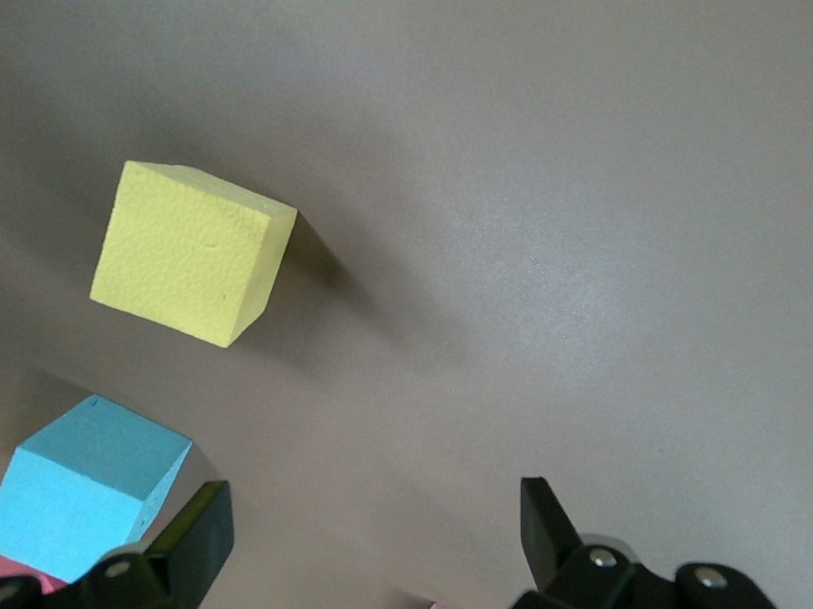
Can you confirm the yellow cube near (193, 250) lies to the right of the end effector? no
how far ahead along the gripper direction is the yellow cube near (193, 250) about 1.8in
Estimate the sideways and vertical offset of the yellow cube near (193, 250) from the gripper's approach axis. left by 3.0in, up by 3.1in
